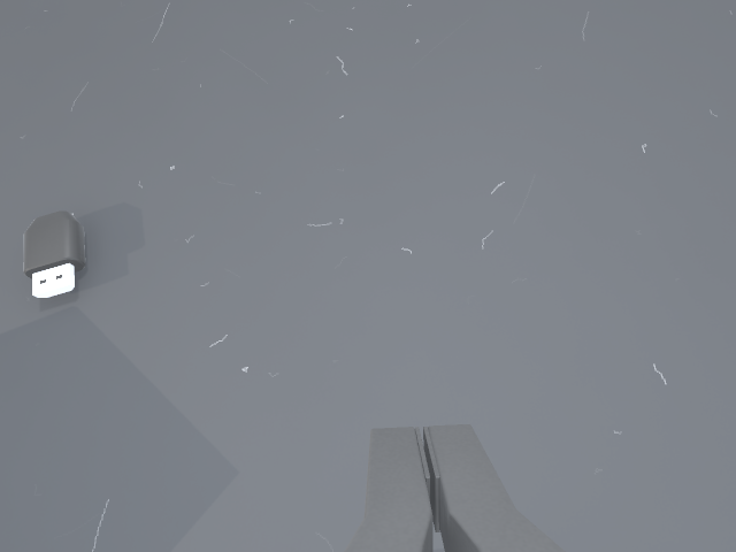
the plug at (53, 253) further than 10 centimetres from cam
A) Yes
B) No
A
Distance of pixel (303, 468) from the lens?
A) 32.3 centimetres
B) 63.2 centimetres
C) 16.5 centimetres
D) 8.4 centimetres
C
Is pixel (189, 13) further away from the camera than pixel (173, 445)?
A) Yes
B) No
A
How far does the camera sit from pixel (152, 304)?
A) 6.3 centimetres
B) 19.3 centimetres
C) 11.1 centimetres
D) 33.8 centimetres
B
